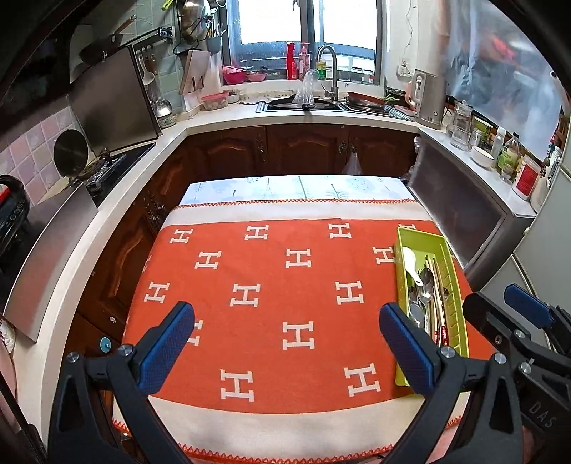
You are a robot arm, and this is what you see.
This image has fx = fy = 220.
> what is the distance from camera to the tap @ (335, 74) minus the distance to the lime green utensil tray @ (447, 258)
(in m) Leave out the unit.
0.634
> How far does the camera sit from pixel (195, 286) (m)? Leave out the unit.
0.361
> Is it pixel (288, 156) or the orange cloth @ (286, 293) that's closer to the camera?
orange cloth @ (286, 293)
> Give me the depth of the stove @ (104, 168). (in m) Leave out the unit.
0.534
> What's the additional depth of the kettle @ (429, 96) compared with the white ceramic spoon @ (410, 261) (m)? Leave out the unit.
0.339
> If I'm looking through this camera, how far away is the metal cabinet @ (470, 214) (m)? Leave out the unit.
0.569
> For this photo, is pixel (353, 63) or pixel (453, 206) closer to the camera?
pixel (453, 206)
